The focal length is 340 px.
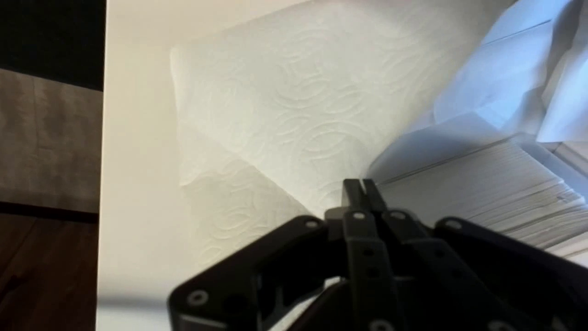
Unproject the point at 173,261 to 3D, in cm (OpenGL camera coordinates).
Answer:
(-18.7, -14.4, -51.3)

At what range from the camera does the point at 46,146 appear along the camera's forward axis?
1299 millimetres

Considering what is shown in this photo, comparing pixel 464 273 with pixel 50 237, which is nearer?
pixel 464 273

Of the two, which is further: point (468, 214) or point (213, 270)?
point (468, 214)

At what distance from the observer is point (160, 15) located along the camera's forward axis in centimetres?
31.8

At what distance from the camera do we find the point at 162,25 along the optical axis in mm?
322

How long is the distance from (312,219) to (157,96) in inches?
11.82

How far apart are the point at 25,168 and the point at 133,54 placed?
1.358 meters

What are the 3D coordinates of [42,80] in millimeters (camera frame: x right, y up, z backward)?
(-872, 298, -1157)

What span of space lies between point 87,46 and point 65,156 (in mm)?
476

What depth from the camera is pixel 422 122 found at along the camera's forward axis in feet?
1.408

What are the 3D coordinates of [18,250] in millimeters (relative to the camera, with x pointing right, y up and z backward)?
(-1001, -299, -1214)

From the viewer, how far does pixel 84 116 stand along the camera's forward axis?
125.4 cm

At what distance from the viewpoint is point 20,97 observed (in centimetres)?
117.8

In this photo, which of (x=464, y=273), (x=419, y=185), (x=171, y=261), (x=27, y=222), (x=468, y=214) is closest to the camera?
(x=464, y=273)

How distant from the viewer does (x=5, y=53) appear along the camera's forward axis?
3.572ft

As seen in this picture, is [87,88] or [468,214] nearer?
[468,214]

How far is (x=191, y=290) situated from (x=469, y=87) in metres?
0.420

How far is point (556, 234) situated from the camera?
34.5 cm

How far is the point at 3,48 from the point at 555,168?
147.1cm

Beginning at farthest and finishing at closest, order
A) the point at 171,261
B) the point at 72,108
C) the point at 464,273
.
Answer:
the point at 72,108, the point at 171,261, the point at 464,273

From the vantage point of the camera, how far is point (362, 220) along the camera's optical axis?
124mm

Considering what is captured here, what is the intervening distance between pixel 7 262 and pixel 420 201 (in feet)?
4.556
